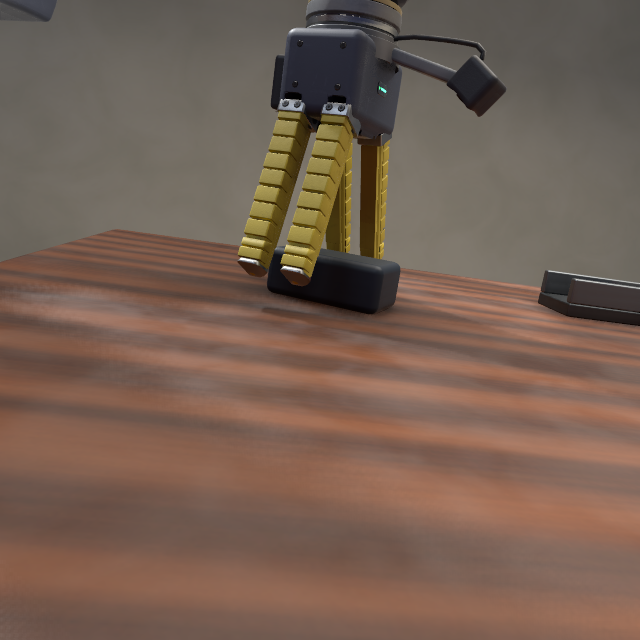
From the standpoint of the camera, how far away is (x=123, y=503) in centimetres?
13.4

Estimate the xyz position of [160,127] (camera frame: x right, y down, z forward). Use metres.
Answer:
(-0.794, -0.958, 2.897)

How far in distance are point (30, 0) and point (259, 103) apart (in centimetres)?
230.8

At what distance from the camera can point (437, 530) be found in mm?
142

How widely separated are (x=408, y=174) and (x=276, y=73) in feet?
9.041

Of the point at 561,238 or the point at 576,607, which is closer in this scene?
the point at 576,607

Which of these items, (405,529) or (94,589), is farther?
(405,529)

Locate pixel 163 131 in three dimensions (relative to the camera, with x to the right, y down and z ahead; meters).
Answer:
(-0.780, -0.940, 2.903)

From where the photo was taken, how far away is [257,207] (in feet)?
1.185

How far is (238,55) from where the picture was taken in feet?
9.352

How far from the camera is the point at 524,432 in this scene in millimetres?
217

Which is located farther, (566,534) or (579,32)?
(579,32)

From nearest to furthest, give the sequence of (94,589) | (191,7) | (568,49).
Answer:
(94,589)
(191,7)
(568,49)

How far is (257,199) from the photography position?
1.186 ft

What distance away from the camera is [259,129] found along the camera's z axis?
2936mm

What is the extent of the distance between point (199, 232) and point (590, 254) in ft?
7.003

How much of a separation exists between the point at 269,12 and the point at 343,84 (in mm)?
2821

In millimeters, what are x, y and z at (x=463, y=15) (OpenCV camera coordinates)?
(712, -1511, 2890)

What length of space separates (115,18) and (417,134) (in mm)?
1569

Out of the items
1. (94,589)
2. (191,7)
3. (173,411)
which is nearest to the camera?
(94,589)

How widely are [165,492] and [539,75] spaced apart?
333.3 cm

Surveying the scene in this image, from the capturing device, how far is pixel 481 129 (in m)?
3.022

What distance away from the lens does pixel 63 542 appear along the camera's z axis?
0.385ft
